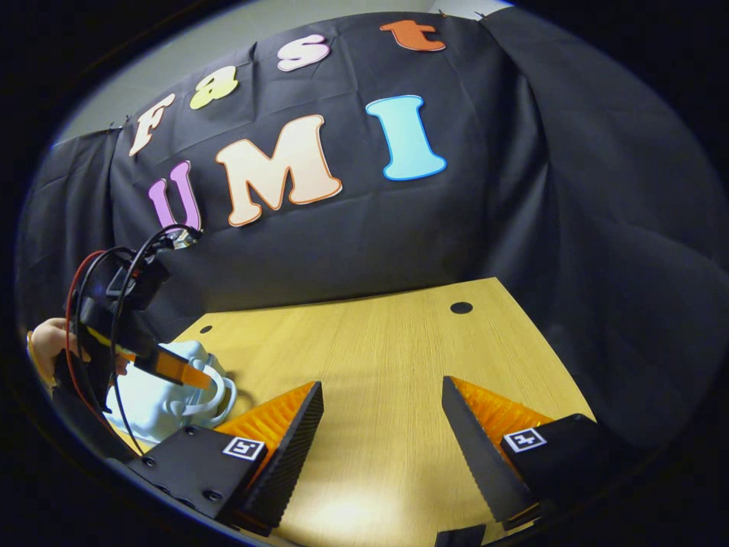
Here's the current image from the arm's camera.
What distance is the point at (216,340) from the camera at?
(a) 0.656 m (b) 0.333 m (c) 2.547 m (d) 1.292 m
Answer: (a)
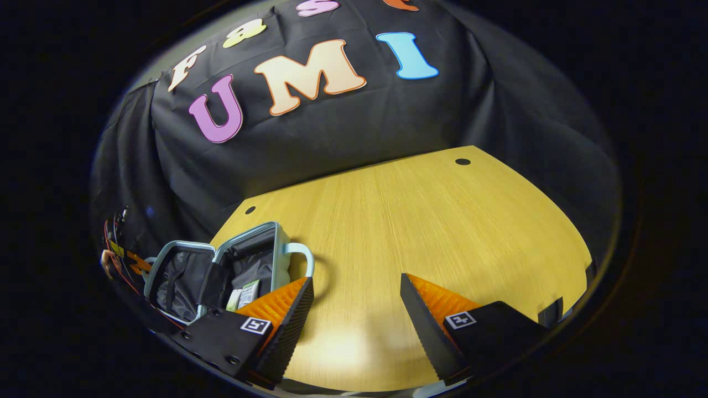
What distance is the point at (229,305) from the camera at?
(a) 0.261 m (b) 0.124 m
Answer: (a)
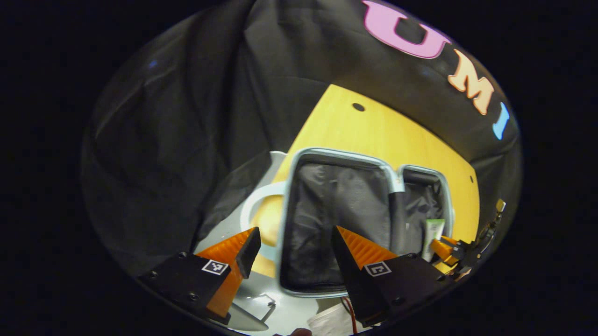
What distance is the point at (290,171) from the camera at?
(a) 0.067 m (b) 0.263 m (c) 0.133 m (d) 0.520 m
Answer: (b)
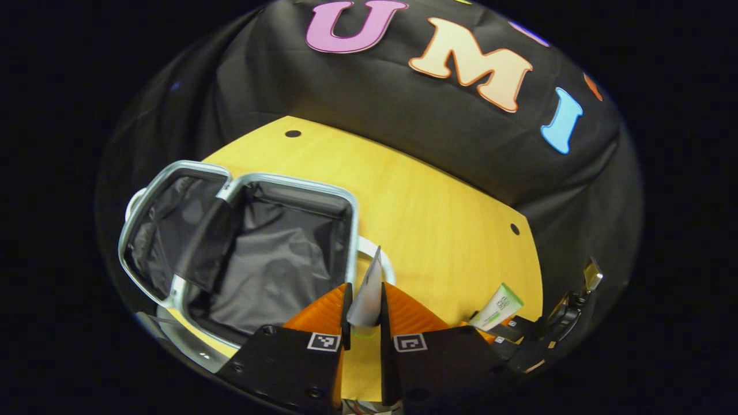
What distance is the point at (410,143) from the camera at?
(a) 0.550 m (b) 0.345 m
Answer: (a)
